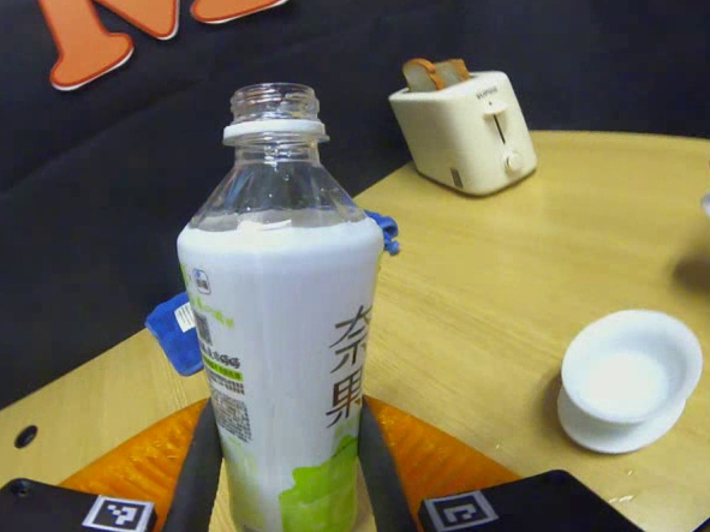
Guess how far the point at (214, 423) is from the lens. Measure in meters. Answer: 0.122 meters
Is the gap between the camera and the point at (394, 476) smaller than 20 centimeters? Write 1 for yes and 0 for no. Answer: 1
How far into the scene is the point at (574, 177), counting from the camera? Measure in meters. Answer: 0.417 meters
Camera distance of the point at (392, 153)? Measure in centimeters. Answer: 62.1 centimeters
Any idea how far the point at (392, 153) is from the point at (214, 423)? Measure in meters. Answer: 0.583 meters
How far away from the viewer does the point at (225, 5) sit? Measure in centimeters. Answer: 38.1 centimeters
